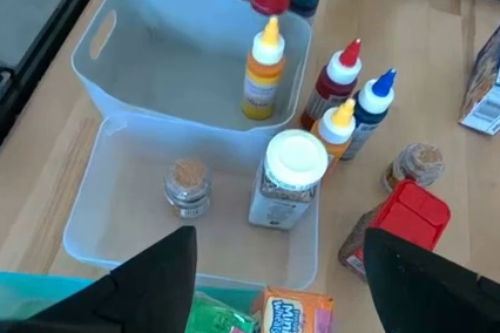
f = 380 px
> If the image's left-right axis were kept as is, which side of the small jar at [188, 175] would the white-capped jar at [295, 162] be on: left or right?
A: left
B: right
B: right
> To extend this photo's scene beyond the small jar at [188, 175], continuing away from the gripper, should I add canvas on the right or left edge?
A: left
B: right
A: left
